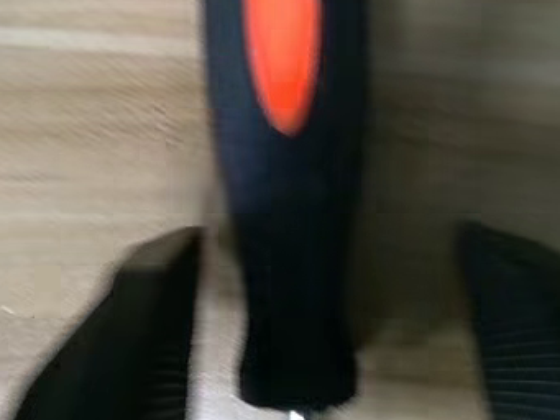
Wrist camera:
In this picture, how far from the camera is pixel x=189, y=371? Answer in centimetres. Pixel x=189, y=371 sits about 9.3 cm away.
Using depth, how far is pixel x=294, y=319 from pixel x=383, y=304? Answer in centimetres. I get 1.9 cm.
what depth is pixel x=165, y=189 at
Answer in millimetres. 108 mm from the camera.
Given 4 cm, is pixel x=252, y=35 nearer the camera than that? No.
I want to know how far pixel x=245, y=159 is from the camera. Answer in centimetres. Roughly 9.1 cm.
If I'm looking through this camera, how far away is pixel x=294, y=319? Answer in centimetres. I'd estimate 9.1 cm.
